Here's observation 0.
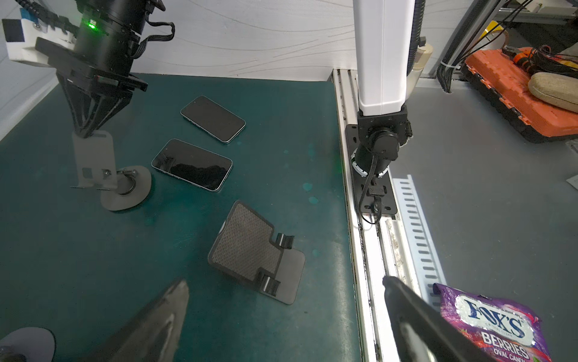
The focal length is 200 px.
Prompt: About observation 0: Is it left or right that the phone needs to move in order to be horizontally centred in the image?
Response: right

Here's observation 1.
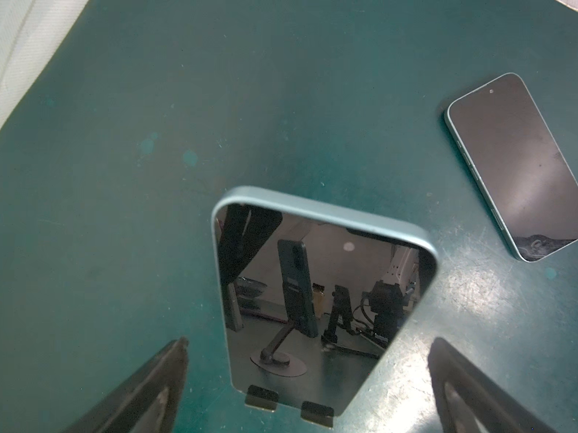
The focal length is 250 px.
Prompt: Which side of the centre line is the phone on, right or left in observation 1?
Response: right

